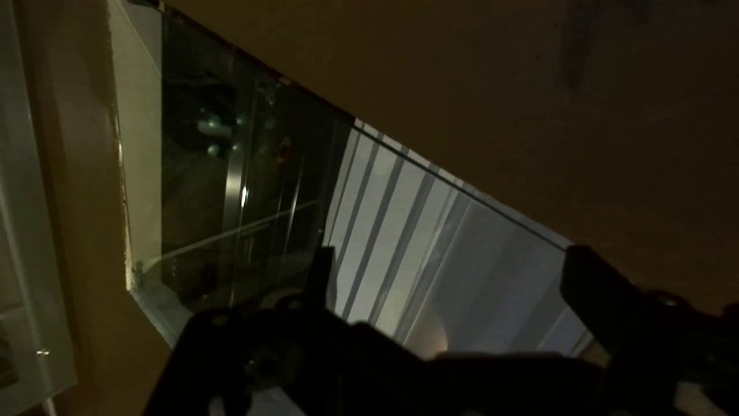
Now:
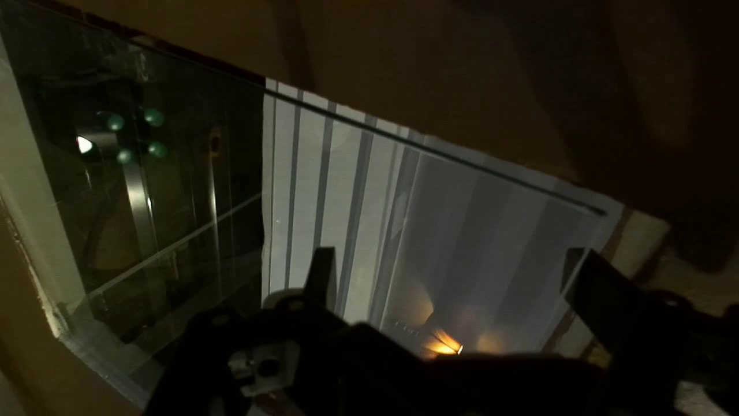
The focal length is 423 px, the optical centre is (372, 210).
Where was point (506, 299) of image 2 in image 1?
[519, 335]
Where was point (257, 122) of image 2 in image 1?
[341, 148]
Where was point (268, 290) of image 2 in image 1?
hidden
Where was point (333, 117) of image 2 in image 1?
[405, 158]
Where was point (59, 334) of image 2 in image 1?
[130, 288]
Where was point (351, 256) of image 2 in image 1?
[393, 273]
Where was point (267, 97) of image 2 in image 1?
[353, 131]
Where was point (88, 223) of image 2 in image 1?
[182, 201]
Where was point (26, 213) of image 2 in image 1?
[136, 182]
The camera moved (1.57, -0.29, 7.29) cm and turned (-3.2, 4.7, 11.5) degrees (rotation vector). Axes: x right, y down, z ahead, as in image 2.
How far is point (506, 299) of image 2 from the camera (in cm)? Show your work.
In image 1: (519, 335)
Lens distortion: small
Without the rotation = (519, 335) rotated by (3.2, -4.7, -11.5) degrees = (498, 280)
Disparity in y = 280 - 299 = -19 px
Pixels from centre = 280 - 210 = 70 px
Depth = (focal length * move down - pixels from centre * move ahead) / disparity = (423 * (-0.29) - 70 * 7.29) / (-19) = (-122.67 - 510.3) / (-19) = -632.97 / (-19) = 33.3 cm
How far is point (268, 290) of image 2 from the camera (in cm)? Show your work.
In image 1: hidden, so can't triangulate
Estimated depth ≈ 49.9 cm
